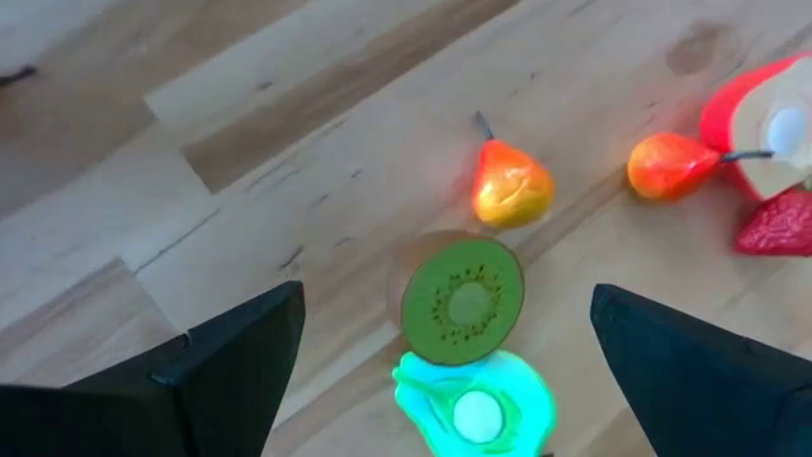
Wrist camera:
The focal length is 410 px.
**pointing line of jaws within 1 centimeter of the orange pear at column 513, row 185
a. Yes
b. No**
b

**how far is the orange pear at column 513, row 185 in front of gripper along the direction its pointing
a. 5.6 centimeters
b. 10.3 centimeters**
a

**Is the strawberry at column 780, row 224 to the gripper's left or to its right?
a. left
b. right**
b

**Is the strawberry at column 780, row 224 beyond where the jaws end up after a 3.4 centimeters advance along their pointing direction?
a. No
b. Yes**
b

